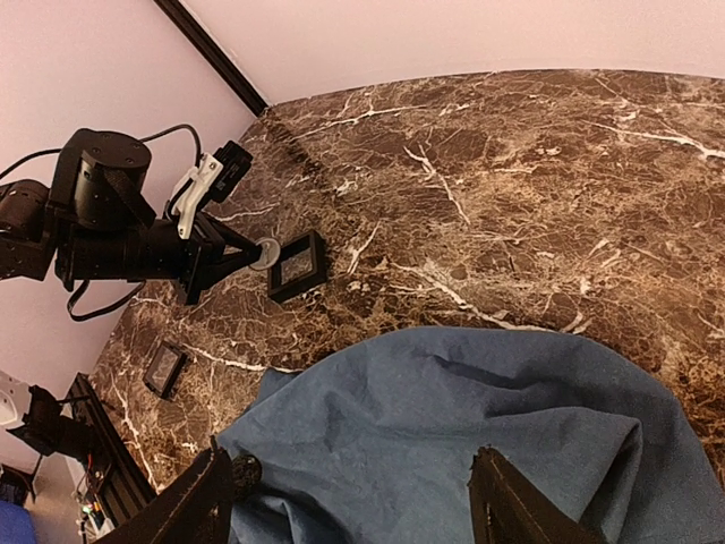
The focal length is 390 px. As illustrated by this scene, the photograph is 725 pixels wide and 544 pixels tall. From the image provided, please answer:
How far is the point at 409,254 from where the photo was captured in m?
0.387

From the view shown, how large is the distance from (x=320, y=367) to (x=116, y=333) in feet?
1.833

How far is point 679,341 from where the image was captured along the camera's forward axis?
0.211 m

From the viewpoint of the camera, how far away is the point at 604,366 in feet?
0.672

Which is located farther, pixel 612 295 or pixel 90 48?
pixel 90 48

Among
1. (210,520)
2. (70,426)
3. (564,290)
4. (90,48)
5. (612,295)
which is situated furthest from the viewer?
(90,48)

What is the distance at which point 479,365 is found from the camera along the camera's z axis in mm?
226

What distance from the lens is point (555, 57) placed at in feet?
1.347

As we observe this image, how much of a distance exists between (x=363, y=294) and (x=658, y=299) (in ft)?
0.898

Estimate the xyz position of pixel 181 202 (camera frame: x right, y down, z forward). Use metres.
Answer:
(-0.151, -0.063, 0.318)

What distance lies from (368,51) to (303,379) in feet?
1.755

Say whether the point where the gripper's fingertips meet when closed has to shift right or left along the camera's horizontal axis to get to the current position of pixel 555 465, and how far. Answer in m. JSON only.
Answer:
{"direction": "right", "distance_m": 0.108}

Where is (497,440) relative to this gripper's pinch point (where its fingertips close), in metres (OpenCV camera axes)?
(0.078, 0.038, 0.093)

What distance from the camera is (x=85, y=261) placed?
26.2 centimetres

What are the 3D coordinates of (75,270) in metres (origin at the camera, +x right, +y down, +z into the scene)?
(-0.225, -0.002, 0.260)

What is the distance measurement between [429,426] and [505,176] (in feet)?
0.910

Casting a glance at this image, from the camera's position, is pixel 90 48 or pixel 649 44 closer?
pixel 649 44

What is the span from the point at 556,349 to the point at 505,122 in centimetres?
30.9

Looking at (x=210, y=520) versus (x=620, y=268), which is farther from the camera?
(x=620, y=268)

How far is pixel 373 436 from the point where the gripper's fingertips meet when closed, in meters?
0.170

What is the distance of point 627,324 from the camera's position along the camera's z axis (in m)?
0.241

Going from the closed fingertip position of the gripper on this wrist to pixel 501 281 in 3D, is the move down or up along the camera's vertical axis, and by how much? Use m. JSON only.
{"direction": "up", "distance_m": 0.044}

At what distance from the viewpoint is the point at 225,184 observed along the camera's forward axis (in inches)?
12.90

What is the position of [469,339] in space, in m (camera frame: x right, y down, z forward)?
(0.074, 0.042, 0.235)

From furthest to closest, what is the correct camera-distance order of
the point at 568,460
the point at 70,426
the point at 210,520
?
1. the point at 70,426
2. the point at 568,460
3. the point at 210,520

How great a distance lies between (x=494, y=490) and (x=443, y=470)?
158 millimetres

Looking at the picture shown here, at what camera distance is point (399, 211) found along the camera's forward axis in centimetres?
42.6
